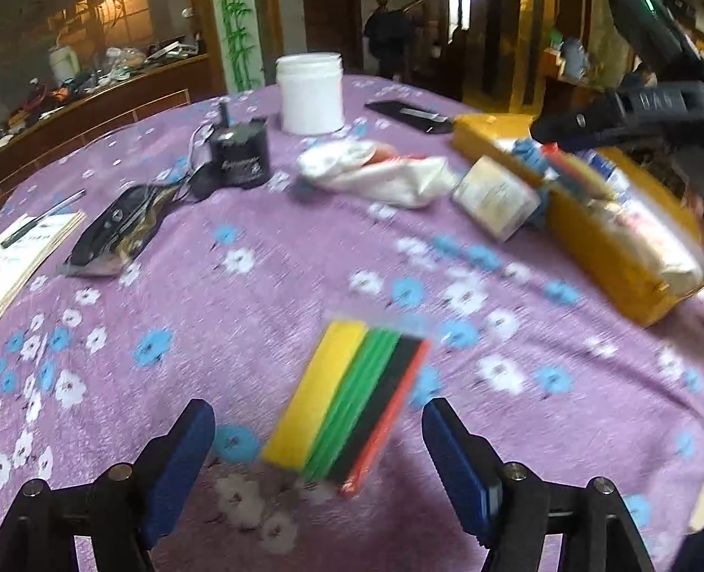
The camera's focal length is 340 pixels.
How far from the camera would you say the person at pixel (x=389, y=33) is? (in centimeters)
247.7 centimeters
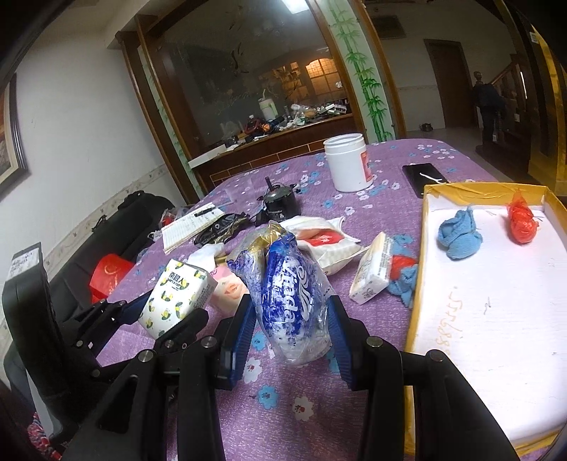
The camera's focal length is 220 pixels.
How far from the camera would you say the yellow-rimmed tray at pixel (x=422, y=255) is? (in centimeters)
17.1 centimeters
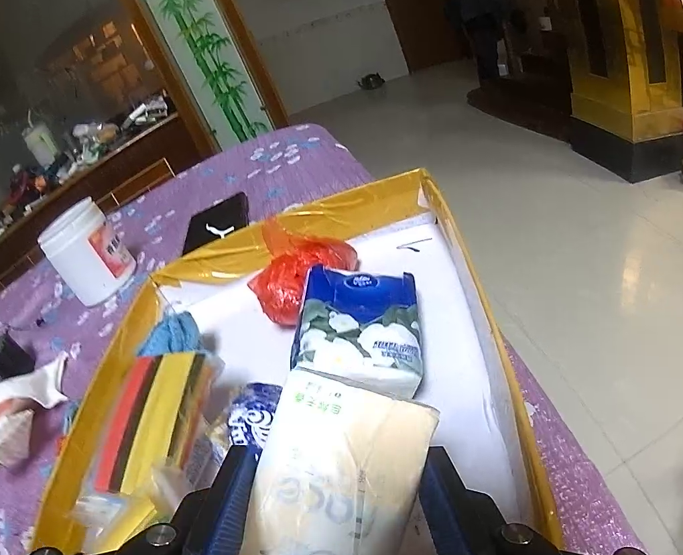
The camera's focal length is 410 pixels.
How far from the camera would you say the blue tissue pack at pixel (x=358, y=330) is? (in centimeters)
17.7 centimeters
